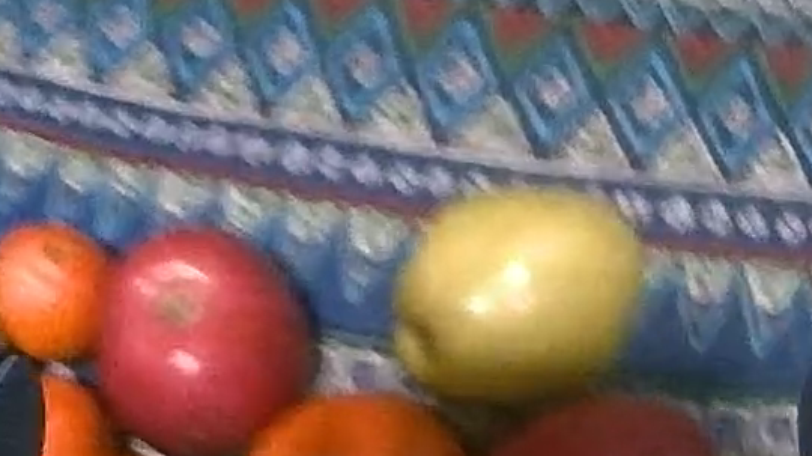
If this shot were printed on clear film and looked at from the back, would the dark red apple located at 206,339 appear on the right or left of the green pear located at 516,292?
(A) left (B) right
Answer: (B) right
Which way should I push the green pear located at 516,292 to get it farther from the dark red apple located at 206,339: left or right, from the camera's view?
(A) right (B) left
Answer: (A) right
